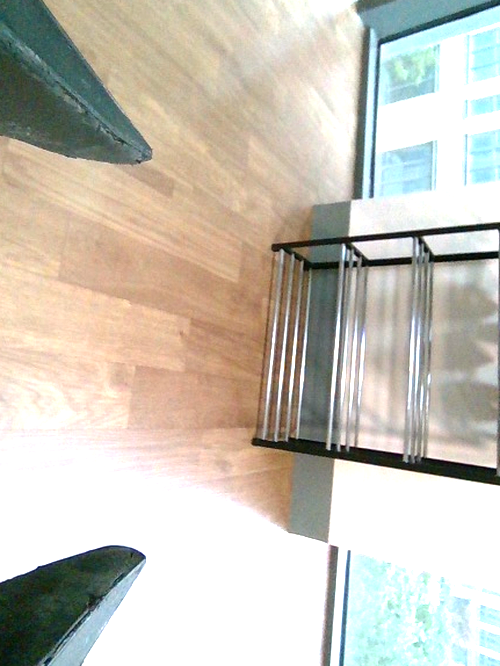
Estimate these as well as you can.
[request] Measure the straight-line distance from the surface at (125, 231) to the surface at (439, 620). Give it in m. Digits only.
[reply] 1.35
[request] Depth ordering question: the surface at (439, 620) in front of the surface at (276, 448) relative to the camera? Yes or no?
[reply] No.
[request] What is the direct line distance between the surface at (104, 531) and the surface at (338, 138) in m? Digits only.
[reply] 1.39
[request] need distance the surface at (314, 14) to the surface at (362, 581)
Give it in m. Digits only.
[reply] 1.76
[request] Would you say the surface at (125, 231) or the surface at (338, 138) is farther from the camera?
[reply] surface at (338, 138)
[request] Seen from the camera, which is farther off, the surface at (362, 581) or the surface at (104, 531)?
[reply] surface at (362, 581)
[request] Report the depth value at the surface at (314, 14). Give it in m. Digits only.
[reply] 1.39
